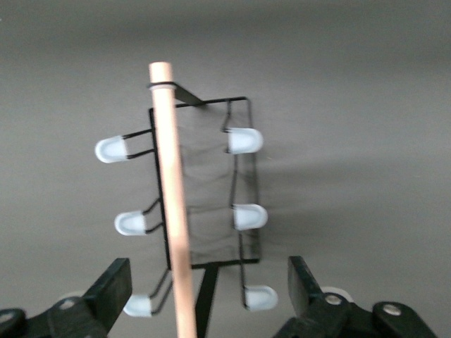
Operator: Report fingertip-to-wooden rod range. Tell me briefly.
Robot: 4.7 inches.
